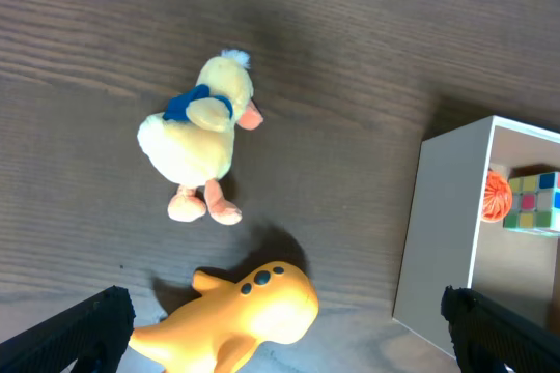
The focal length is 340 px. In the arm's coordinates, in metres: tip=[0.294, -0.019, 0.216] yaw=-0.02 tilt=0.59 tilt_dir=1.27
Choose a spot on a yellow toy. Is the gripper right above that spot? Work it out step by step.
Yellow toy: at (259, 310)
Going straight down, the gripper lands at: (240, 249)
Error right in the image ≈ 0.012 m
Error up in the image ≈ -0.042 m
Image right, in the arm's axes = (cos(yaw), sin(yaw)) = (cos(-0.02), sin(-0.02)) = (1.000, -0.020)
Image up, in the arm's axes = (-sin(yaw), cos(yaw)) = (0.020, 1.000)
Move = error right × image right + error up × image up = 0.012 × (1.000, -0.020) + (-0.042) × (0.020, 1.000) = (0.011, -0.042) m
Target = tip + move = (0.294, -0.019) + (0.011, -0.042) = (0.305, -0.061) m
Distance to move = √(0.011² + (-0.042)²) = 0.043 m
Lined up (within 0.02 m)? 0.043 ≥ 0.02, so no
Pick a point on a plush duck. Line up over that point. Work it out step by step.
Plush duck: at (186, 134)
Going straight down, the gripper lands at: (240, 249)
Error right in the image ≈ -0.047 m
Error up in the image ≈ 0.092 m
Image right, in the arm's axes = (cos(yaw), sin(yaw)) = (cos(-0.02), sin(-0.02)) = (1.000, -0.020)
Image up, in the arm's axes = (-sin(yaw), cos(yaw)) = (0.020, 1.000)
Move = error right × image right + error up × image up = -0.047 × (1.000, -0.020) + 0.092 × (0.020, 1.000) = (-0.045, 0.093) m
Target = tip + move = (0.294, -0.019) + (-0.045, 0.093) = (0.249, 0.074) m
Distance to move = √((-0.045)² + 0.093²) = 0.103 m
Lined up already (within 0.02 m)? 0.103 ≥ 0.02, so no
